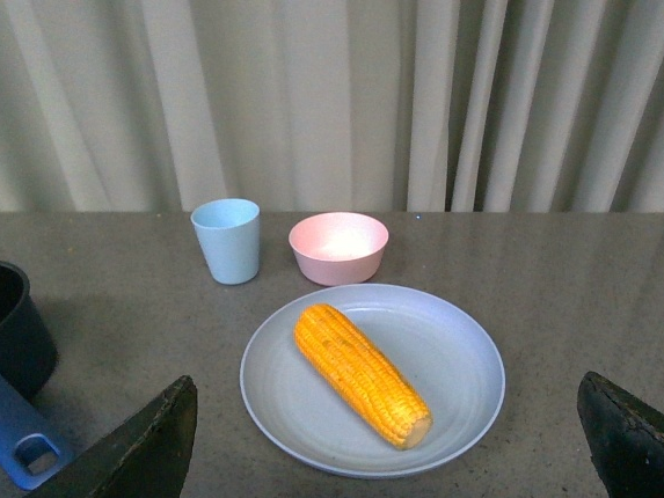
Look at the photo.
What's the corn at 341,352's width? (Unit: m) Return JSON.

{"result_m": 0.047}

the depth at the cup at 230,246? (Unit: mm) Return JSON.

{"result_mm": 511}

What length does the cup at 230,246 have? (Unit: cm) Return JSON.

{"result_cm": 10.2}

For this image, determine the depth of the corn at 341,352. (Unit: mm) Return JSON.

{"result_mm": 383}

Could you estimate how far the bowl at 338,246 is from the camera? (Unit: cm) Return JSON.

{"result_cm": 60.1}

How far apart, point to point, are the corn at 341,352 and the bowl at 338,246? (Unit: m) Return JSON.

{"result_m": 0.243}

